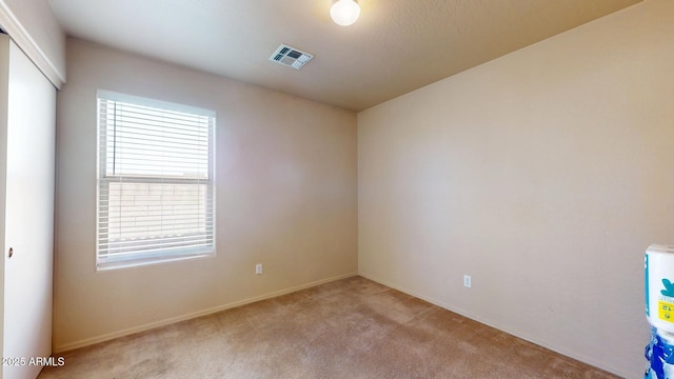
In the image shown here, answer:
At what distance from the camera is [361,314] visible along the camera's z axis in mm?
2760

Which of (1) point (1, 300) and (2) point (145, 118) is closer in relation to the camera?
(1) point (1, 300)

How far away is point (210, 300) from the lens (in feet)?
9.09

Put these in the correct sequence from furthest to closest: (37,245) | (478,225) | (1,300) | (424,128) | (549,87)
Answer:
(424,128) → (478,225) → (549,87) → (37,245) → (1,300)

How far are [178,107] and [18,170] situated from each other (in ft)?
4.41

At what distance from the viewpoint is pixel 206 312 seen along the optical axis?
8.98ft

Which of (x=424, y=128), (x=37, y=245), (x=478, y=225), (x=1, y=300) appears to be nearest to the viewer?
(x=1, y=300)

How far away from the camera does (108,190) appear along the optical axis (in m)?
2.34

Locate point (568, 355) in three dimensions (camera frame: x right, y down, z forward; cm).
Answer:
(182, 131, 205)

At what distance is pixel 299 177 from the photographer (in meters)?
3.49

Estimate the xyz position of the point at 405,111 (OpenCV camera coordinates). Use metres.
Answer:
(0.89, -1.02, 3.37)

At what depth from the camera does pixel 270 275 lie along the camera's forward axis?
3.20 m

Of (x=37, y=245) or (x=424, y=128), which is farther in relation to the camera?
(x=424, y=128)

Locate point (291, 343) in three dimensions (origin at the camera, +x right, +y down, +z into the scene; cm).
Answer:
(-39, 132, 223)

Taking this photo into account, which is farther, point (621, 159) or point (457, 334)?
point (457, 334)

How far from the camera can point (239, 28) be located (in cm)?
205

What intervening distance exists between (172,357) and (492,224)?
3.02 meters

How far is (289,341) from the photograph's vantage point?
2258mm

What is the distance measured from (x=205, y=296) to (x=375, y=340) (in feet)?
5.88

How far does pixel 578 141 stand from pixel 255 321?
10.6ft

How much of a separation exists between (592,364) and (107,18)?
444 centimetres

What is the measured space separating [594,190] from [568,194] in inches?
6.1

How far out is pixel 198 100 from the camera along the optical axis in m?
2.74
